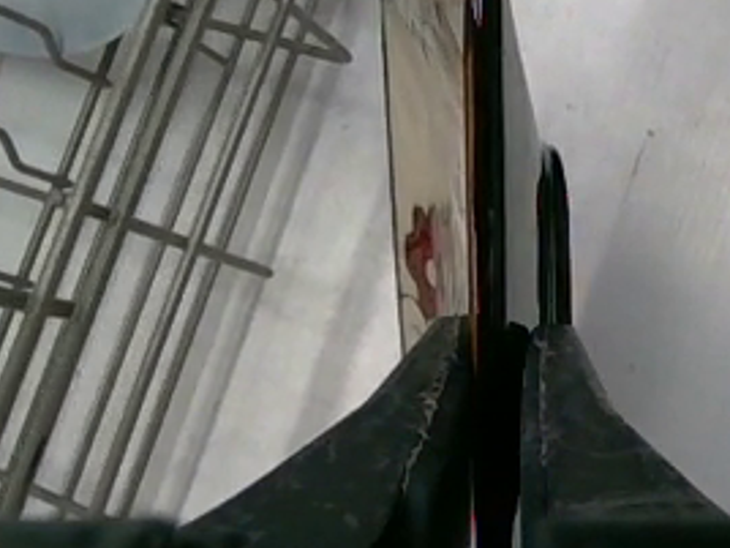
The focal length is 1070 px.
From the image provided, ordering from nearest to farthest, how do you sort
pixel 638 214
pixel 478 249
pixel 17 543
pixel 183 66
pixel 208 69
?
pixel 17 543
pixel 478 249
pixel 183 66
pixel 638 214
pixel 208 69

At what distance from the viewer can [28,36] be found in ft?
1.481

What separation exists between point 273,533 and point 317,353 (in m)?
0.362

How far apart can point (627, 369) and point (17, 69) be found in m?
0.312

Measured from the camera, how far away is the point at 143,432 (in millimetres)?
465

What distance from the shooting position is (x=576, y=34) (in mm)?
417

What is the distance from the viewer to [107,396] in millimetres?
469

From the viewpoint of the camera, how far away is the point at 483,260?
0.412ft

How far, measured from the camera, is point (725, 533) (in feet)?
0.109

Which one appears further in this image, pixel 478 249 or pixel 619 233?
pixel 619 233

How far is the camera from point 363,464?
9.4 centimetres

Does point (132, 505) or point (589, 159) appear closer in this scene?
point (589, 159)

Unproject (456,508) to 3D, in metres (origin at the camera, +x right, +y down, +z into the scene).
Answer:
(0.009, 0.022, 0.102)

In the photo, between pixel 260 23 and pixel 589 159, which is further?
pixel 260 23

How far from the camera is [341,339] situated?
17.18 inches

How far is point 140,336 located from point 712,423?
23.9 cm

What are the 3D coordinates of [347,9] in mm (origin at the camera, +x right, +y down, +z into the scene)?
(-7, -113, 461)

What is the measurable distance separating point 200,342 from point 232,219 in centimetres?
5.3

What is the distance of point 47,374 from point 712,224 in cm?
23.0

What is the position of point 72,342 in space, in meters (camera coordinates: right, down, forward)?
(-0.082, 0.019, 0.324)

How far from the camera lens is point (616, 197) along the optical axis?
40.0 cm

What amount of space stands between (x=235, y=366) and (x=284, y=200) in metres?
0.071

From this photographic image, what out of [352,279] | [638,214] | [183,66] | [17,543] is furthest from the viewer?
[352,279]
